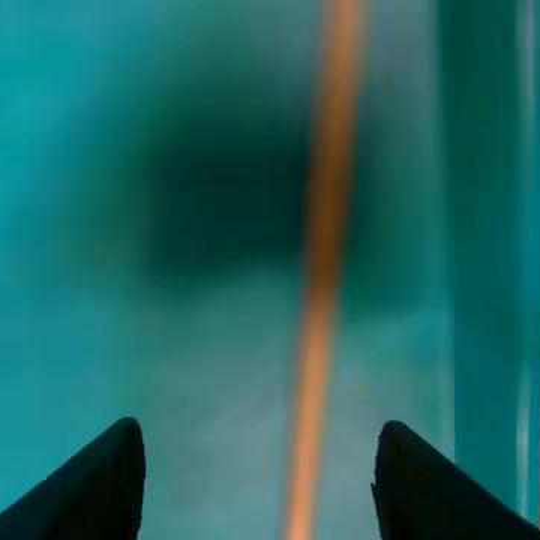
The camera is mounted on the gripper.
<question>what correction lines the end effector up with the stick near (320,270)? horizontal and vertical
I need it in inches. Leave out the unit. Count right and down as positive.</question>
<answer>[0.6, -0.7]</answer>
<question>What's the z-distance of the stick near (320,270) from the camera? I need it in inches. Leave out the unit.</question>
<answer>4.9</answer>
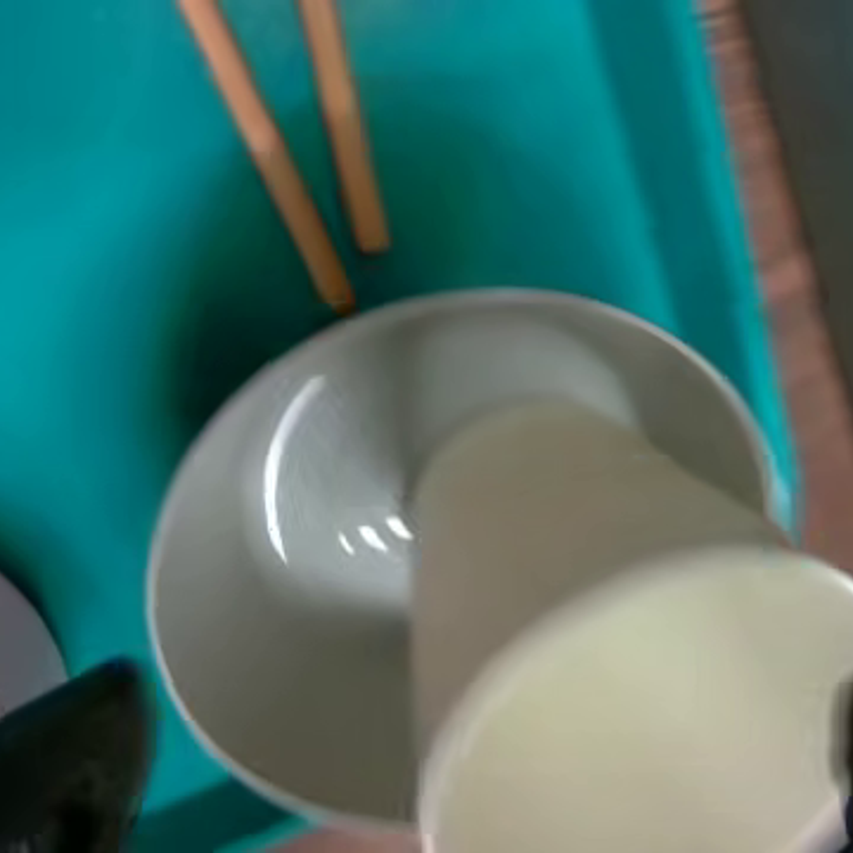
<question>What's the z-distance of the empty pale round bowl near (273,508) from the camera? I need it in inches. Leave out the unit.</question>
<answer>6.9</answer>
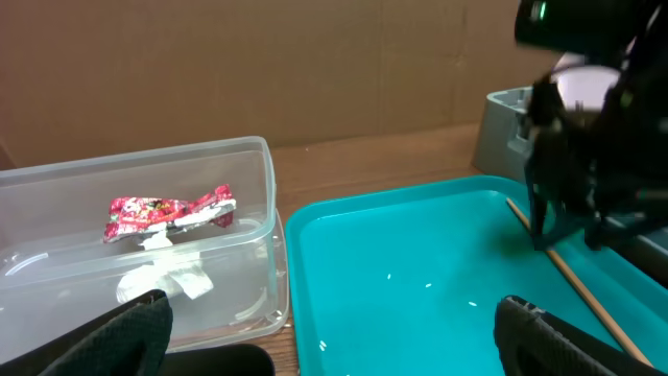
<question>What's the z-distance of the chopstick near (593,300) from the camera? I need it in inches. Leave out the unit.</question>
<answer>11.1</answer>
